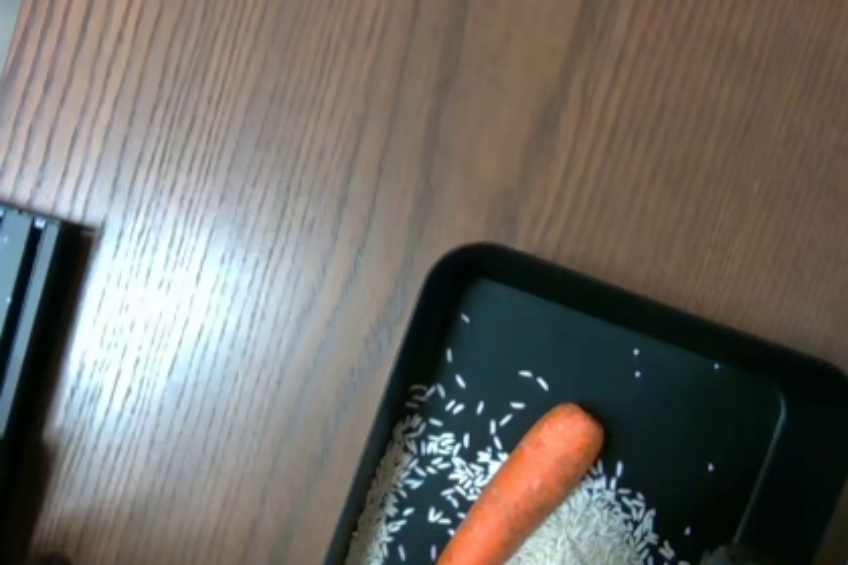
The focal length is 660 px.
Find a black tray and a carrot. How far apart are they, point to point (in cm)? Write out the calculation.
Black tray: at (733, 414), depth ≈ 29.8 cm
Carrot: at (539, 474), depth ≈ 27.7 cm
Gap in the image plane ≈ 9.7 cm
Depth gap = 29.8 - 27.7 = 2.1 cm
Straight-line distance = √(gap in the image plane² + depth gap²) = √(9.7² + 2.1²) = 9.9 cm
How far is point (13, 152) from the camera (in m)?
0.30
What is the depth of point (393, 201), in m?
0.30
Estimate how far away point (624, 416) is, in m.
0.30
